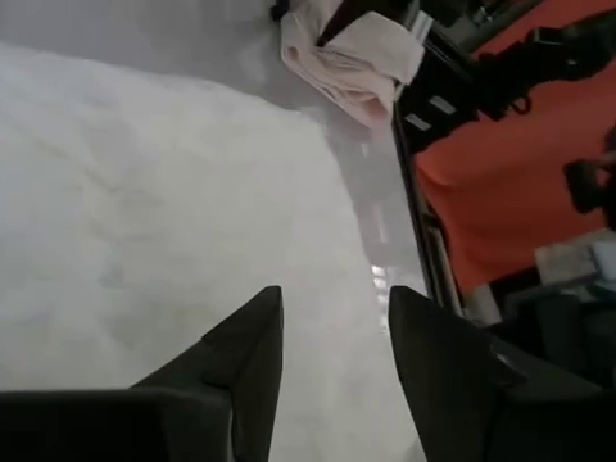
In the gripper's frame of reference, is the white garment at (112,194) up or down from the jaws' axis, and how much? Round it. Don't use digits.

one centimetre up

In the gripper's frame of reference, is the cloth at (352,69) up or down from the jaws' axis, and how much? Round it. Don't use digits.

seven centimetres up

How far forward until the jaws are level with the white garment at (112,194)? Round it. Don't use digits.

eight centimetres

